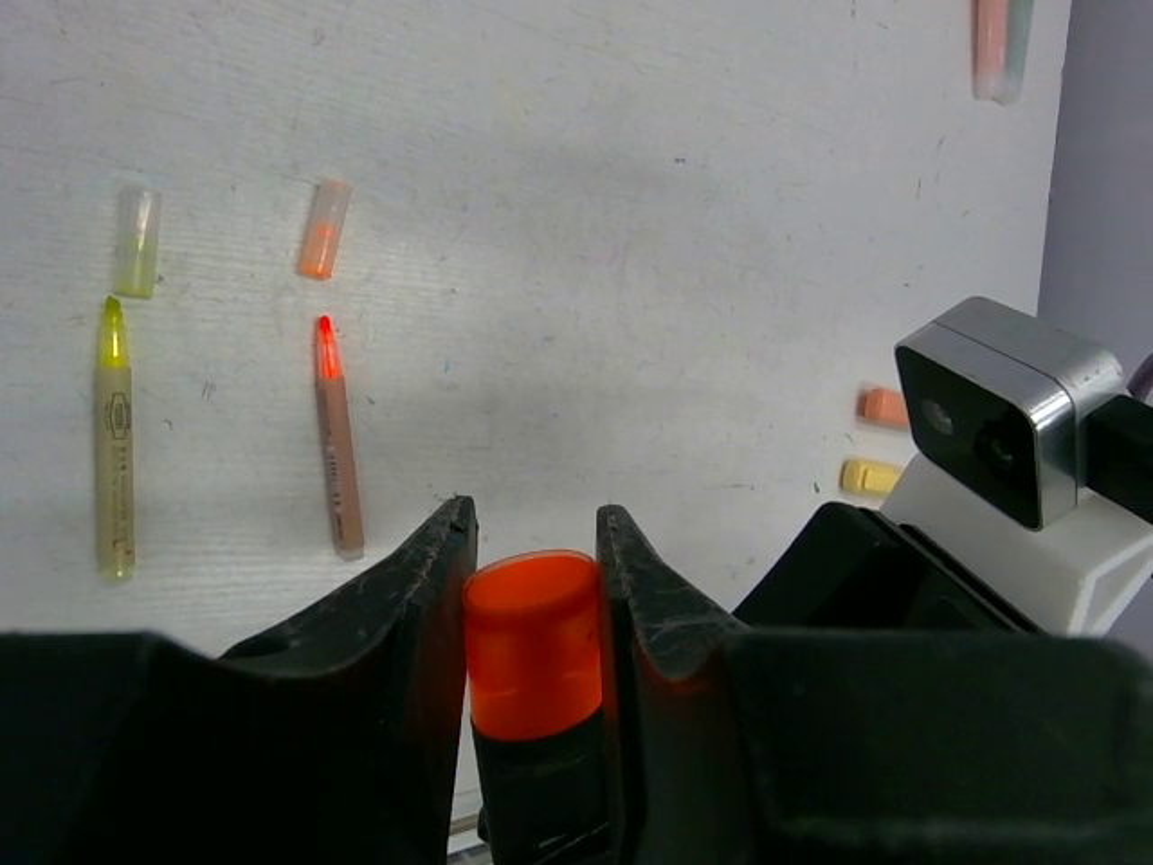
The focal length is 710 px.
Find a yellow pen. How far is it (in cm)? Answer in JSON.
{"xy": [114, 373], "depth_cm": 25.7}
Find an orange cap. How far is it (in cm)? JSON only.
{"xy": [534, 602], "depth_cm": 13.6}
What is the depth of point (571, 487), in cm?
37.8
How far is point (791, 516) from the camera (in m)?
0.472
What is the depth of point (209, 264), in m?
0.276
